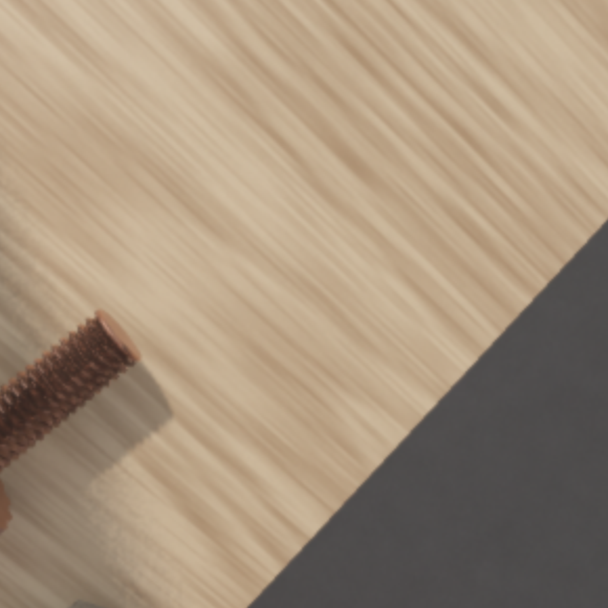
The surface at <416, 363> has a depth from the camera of 15.1 cm.
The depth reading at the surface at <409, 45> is 15.0 cm.
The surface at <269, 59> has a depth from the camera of 14.7 cm.
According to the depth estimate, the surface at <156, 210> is 14.5 cm from the camera.
